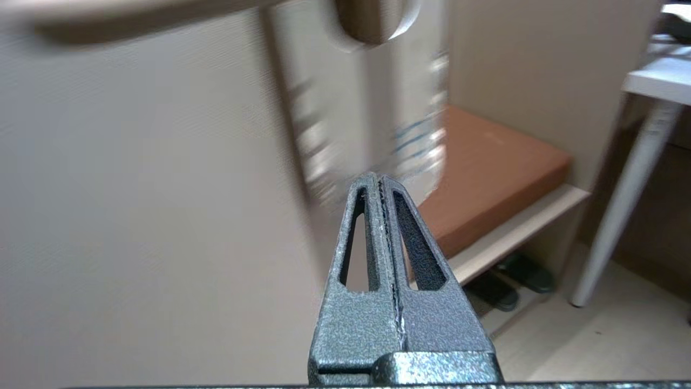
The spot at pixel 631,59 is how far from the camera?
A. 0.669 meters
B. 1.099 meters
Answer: A. 0.669 meters
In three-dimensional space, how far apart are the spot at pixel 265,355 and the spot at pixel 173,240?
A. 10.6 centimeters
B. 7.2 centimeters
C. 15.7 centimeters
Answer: C. 15.7 centimeters
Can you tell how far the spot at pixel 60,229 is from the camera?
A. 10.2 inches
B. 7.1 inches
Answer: B. 7.1 inches
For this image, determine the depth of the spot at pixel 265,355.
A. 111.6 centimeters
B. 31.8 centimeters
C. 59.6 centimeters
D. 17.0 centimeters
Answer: B. 31.8 centimeters
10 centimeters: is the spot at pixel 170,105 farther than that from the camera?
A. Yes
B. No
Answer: A. Yes
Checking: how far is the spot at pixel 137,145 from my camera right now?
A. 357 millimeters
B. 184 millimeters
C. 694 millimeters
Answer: B. 184 millimeters
